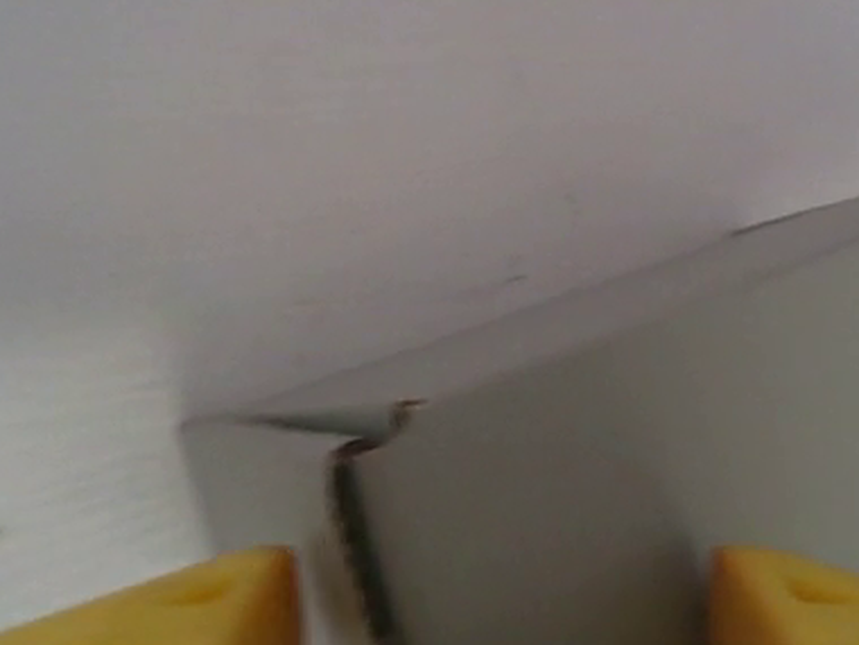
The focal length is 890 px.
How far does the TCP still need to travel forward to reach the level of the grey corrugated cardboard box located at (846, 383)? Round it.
2 cm more.

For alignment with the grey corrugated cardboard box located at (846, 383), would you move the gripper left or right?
I'm going with right.

